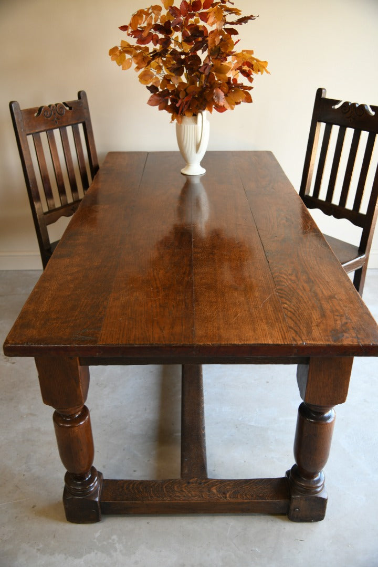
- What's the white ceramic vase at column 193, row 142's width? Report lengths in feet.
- 0.4 feet.
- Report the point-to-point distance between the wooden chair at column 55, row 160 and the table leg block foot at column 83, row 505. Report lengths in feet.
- 4.7 feet.
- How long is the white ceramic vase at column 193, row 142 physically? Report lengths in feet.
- 0.8 feet.
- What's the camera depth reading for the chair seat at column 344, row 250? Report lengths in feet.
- 9.9 feet.
